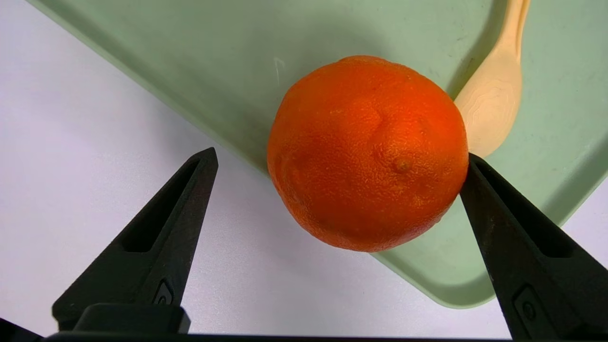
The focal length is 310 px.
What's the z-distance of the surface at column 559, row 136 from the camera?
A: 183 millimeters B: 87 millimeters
A

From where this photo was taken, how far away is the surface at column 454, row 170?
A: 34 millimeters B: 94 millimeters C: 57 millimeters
B

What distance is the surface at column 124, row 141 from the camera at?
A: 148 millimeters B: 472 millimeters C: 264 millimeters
A

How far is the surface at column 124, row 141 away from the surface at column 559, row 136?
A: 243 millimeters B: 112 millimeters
A

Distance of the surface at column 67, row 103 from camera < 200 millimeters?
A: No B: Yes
B

